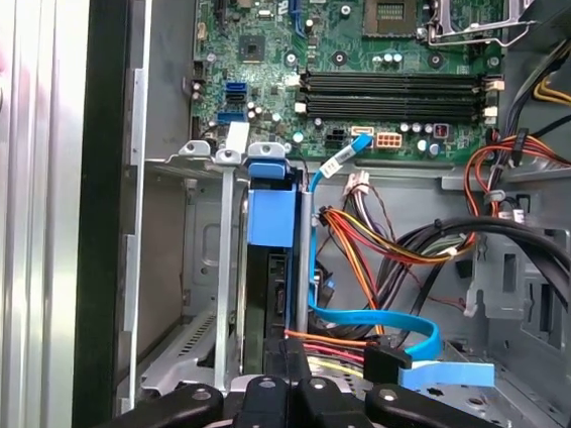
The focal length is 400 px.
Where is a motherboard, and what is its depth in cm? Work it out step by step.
Pixel: (314, 52)
Endpoints: (195, 59), (501, 59)
Apparent size = 501 - 195 = 306 px
Actual size ~ 24.1 cm
Depth = focal length * actual size / apparent size = 400 * 24.1 / 306 = 31.5 cm
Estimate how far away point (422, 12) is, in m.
0.31
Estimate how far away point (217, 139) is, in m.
0.33
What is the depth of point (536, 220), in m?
0.25
